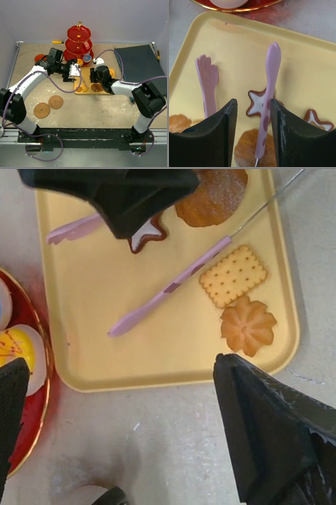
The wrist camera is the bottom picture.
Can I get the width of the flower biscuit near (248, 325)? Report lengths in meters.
It's about 0.039 m across.
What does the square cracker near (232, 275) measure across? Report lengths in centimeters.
It's about 3.3 cm across.
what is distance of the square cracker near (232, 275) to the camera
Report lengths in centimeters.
Looks like 28.8 cm.
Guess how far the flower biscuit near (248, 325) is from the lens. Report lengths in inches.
Maybe 11.0 in.
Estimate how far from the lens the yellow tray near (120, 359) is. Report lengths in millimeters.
About 335 mm from the camera.
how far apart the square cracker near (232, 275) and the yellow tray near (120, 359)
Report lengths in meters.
Around 0.126 m.
